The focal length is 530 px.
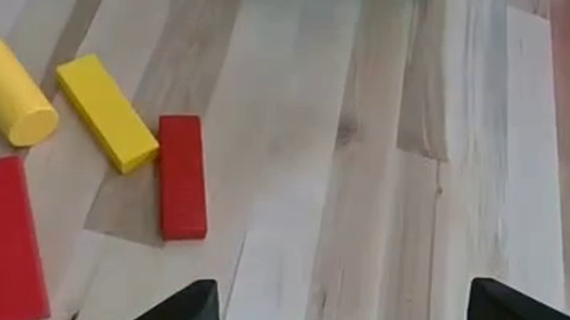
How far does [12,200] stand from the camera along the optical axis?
0.900ft

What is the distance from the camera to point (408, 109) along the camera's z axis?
38.9cm

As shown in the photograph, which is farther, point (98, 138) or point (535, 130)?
point (535, 130)

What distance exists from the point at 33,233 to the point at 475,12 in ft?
1.260

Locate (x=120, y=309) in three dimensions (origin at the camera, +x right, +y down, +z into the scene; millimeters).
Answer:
(-87, 79, 274)

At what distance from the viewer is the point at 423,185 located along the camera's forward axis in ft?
1.179

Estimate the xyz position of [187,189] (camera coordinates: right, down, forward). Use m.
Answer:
(-0.055, 0.017, 0.302)

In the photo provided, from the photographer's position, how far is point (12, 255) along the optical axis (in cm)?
26.0

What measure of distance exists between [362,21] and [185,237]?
22.8cm

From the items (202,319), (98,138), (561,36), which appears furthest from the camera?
(561,36)

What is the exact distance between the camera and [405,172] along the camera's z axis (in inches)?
14.20

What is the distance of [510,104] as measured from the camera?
417 mm

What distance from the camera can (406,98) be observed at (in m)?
0.394

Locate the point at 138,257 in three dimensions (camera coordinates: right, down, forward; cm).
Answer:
(-8.1, 5.4, 28.9)

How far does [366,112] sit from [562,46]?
0.709 feet

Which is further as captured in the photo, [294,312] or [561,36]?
[561,36]

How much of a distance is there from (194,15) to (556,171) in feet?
0.951

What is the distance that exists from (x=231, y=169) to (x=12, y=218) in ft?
0.411

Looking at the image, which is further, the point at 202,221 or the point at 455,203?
the point at 455,203

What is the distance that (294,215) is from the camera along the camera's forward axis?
0.325 m

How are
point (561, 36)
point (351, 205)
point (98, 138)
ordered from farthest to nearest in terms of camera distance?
1. point (561, 36)
2. point (351, 205)
3. point (98, 138)

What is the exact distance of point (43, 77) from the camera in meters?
0.329

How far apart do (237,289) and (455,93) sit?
0.230m
